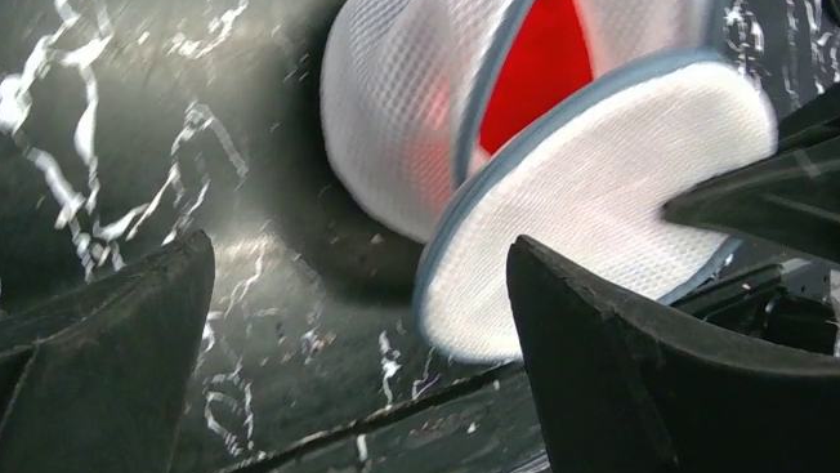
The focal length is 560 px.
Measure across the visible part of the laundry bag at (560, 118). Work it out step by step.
Physical span ~ 16.6 cm
Opposite edges: (335, 170), (744, 76)
Span in pixels = sqrt((744 - 335)**2 + (170 - 76)**2) = 420 px
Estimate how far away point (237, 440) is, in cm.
27.3
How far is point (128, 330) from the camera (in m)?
0.096
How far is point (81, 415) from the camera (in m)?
0.081
